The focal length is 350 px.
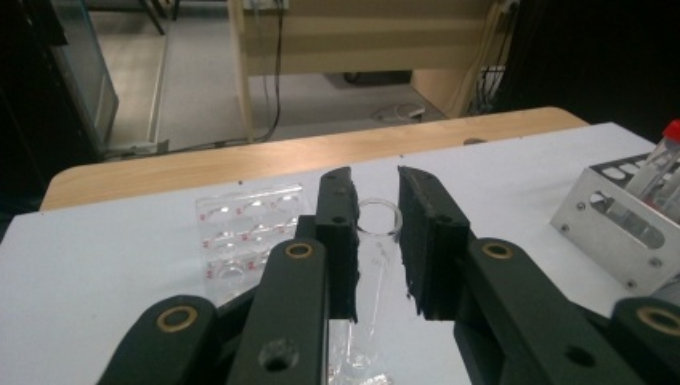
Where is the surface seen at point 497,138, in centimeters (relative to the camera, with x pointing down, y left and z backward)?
(-8.2, -24.8, -53.8)

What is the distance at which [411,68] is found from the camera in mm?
1667

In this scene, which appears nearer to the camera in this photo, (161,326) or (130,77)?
(161,326)

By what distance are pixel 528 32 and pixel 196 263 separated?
148.6 centimetres

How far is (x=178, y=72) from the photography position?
226.4 cm

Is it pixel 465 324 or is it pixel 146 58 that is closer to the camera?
pixel 465 324

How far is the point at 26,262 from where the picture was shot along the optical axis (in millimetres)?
278

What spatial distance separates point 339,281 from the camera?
0.276 feet

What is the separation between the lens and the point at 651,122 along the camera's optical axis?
1.017 metres

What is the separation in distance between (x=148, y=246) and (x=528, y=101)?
154.9 centimetres

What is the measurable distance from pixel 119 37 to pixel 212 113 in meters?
1.534

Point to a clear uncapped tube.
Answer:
(369, 273)

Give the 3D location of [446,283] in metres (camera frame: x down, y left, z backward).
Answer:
(0.022, -0.026, -0.083)

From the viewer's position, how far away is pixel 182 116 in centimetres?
182.1

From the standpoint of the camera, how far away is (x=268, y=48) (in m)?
1.393

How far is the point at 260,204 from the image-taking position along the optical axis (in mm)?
251

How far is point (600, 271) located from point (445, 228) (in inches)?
13.01

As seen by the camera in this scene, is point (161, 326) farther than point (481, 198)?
No
